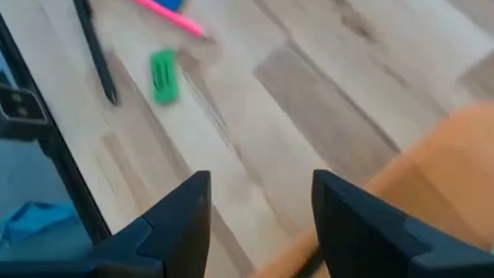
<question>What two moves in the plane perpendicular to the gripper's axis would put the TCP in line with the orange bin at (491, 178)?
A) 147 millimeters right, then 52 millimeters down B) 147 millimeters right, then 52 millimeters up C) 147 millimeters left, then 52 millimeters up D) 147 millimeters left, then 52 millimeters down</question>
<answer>A</answer>
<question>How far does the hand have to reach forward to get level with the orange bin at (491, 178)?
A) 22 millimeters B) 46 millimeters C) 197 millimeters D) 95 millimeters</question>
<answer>D</answer>
